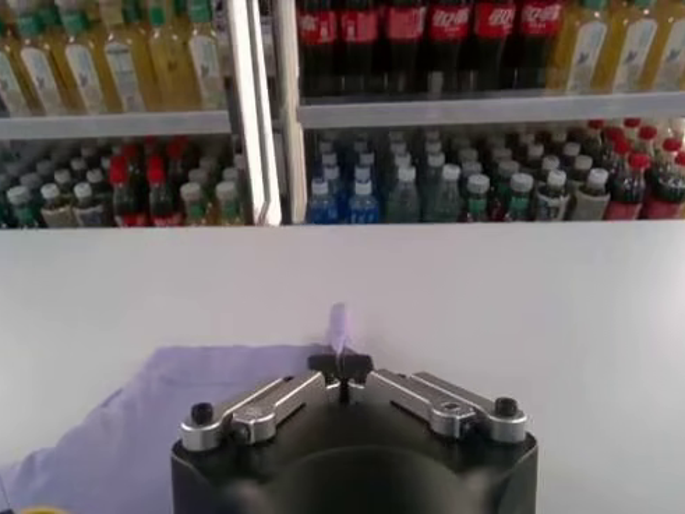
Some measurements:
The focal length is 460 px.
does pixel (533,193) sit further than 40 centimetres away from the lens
Yep.
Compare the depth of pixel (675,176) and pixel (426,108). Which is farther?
Farther: pixel (675,176)
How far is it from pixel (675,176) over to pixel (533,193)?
I'd say 25.6 centimetres.
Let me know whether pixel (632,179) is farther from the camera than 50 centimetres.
Yep.
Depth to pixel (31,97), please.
Around 80.2 centimetres.
